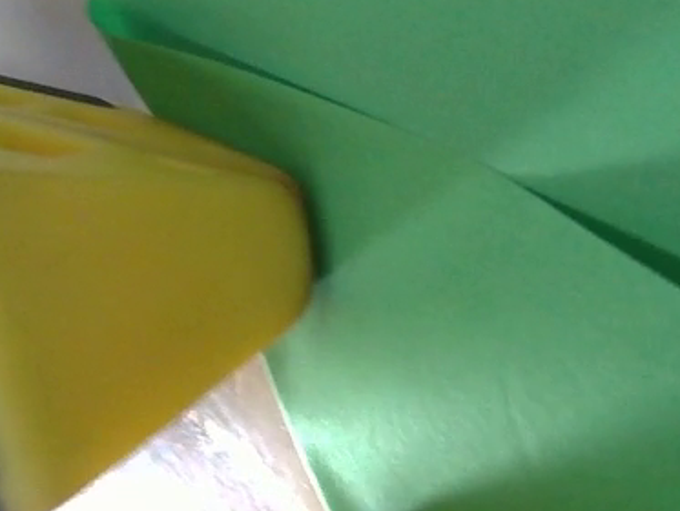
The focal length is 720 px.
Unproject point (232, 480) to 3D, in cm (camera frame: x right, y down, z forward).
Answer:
(-1.8, 3.8, 11.8)

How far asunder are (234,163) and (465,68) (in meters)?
0.029

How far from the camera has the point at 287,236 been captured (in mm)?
78

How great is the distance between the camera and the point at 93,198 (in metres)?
0.063

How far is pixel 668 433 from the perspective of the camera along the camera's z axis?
0.189ft

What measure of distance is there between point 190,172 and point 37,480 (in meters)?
0.032

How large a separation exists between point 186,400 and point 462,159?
36 millimetres

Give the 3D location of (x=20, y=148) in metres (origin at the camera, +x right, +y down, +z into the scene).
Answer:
(-0.032, -0.011, 0.073)

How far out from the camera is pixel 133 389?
0.067 meters

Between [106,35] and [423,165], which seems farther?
[106,35]

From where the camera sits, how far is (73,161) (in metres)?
0.067

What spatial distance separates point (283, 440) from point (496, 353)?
0.147 ft

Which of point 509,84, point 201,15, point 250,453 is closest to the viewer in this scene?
point 509,84

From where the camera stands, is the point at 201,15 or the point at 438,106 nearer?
the point at 438,106

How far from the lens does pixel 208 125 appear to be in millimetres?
92

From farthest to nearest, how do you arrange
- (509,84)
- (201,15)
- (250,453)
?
(250,453)
(201,15)
(509,84)

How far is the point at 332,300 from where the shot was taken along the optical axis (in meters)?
0.085

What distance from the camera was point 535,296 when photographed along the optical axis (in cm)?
6.4

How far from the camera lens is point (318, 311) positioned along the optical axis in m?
0.087

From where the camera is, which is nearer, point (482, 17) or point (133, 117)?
point (482, 17)

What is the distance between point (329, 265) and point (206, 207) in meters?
0.019

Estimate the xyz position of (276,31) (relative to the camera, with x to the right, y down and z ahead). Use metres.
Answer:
(-0.007, -0.024, 0.081)
